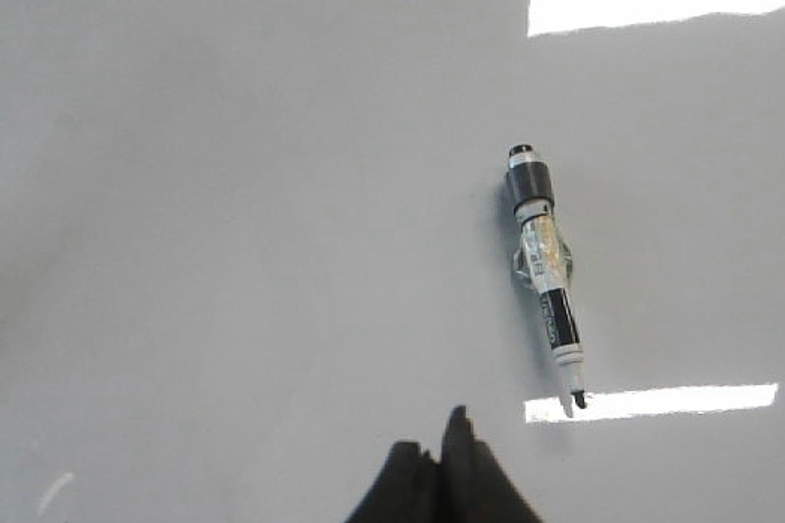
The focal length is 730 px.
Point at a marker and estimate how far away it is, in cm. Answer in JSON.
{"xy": [543, 258], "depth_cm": 36.1}
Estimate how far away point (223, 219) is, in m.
0.41
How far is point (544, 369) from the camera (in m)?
0.38
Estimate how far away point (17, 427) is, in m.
0.39
